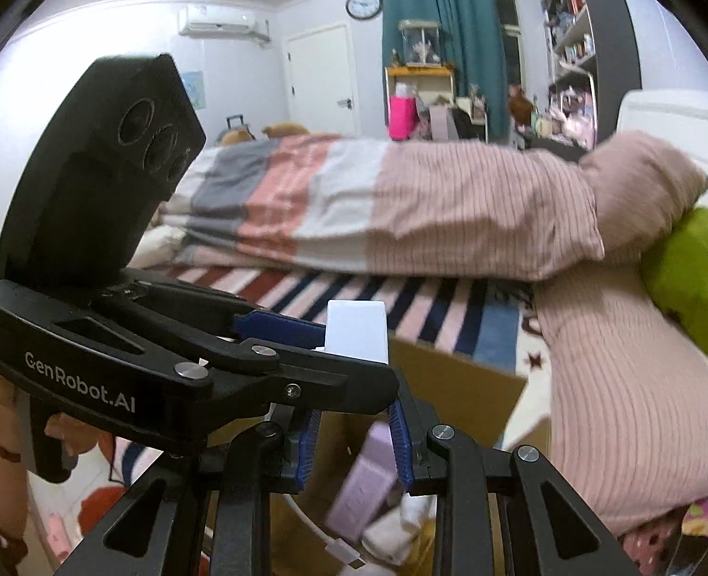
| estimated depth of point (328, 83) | 2.699 metres |
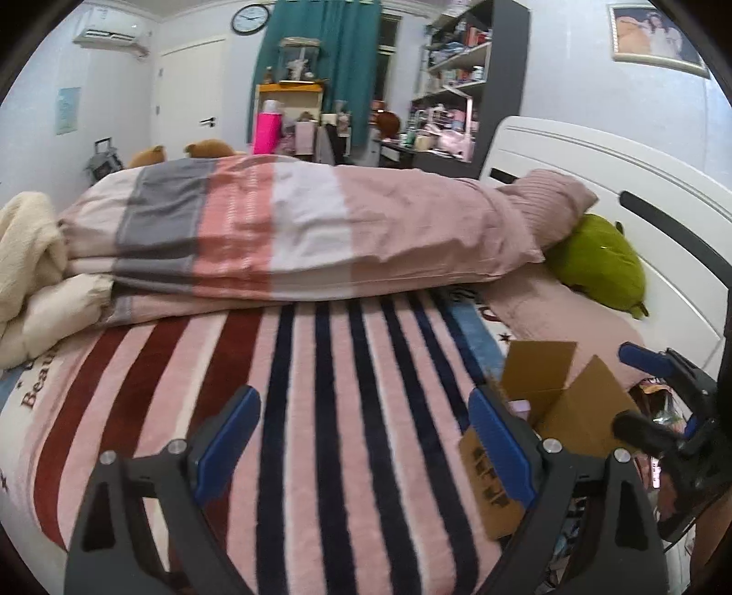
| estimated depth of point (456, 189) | 0.606 metres |
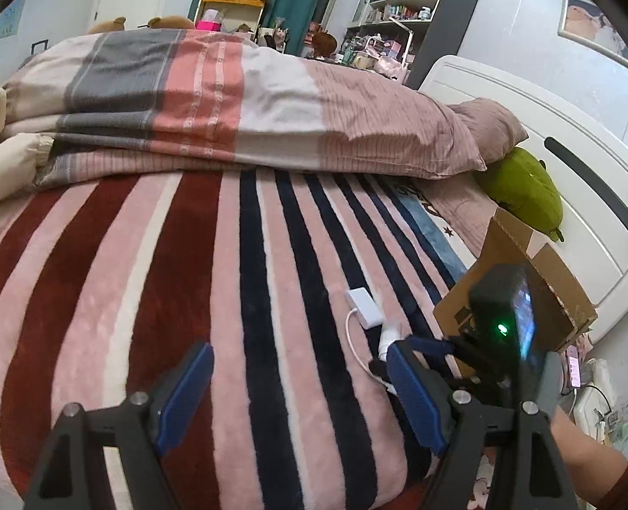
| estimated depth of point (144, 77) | 0.336 metres |
